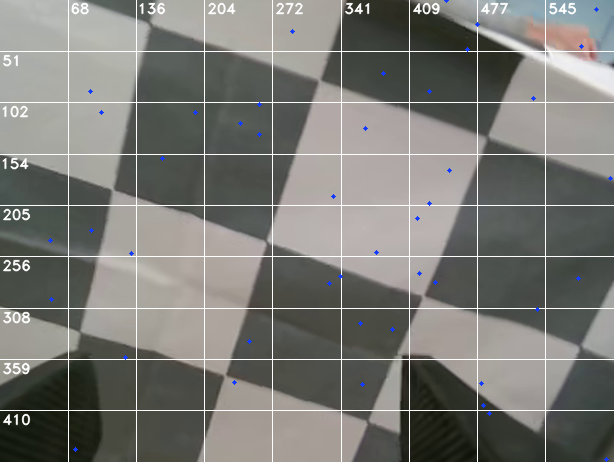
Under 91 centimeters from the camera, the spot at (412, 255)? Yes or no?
yes
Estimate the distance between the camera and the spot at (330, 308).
53.0 centimeters
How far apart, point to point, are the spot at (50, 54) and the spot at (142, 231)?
17.2 centimeters
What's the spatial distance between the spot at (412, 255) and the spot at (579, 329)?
17.4 centimeters
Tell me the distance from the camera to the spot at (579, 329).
51.3 centimeters
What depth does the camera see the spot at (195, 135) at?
47.7 centimeters
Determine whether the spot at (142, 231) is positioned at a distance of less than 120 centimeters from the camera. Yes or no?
yes
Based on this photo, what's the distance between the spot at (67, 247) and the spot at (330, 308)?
26.0 centimeters
